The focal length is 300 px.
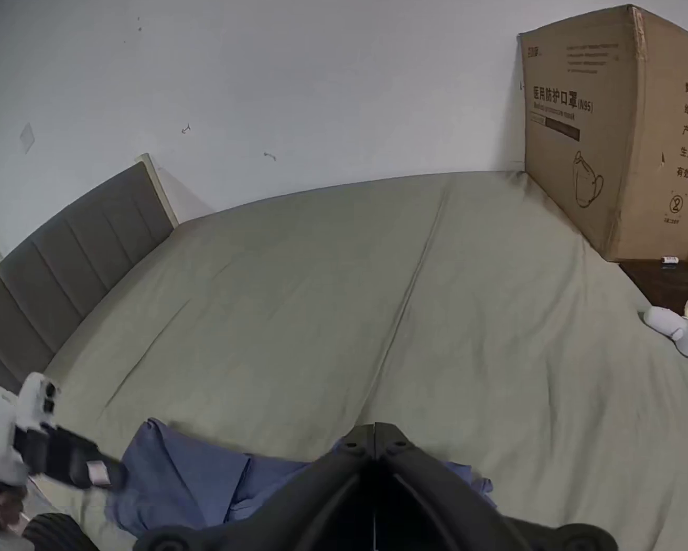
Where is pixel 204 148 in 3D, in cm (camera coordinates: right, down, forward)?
(-57.4, -52.8, 108.4)

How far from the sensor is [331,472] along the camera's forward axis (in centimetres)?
7.3

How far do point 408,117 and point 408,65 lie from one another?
181 millimetres

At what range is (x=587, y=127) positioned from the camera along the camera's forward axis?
442 mm

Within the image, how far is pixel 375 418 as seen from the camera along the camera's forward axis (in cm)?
31.3

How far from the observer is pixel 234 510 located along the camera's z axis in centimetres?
23.9

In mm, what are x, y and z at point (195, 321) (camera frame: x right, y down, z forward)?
(-309, 88, 565)

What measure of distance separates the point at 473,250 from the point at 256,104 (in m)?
0.916

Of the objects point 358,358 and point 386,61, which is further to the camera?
point 386,61

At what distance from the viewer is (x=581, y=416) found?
0.236 metres

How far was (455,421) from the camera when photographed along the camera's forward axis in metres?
0.285

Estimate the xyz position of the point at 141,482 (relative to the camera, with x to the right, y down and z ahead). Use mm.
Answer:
(-287, 269, 279)

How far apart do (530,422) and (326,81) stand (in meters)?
1.064

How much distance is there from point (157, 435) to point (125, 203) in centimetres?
104.6

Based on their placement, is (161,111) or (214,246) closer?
(214,246)

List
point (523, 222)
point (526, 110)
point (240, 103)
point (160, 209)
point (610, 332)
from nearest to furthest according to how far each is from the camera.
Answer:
point (610, 332) → point (523, 222) → point (526, 110) → point (240, 103) → point (160, 209)

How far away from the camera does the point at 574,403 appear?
0.826 feet

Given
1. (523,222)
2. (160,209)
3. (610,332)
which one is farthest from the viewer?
(160,209)

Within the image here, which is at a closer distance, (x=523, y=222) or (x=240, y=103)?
(x=523, y=222)

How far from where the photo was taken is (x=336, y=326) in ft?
1.494

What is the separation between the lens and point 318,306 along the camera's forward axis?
507mm

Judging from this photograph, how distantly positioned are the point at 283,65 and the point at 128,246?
2.925 feet

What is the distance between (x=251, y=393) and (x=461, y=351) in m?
0.293
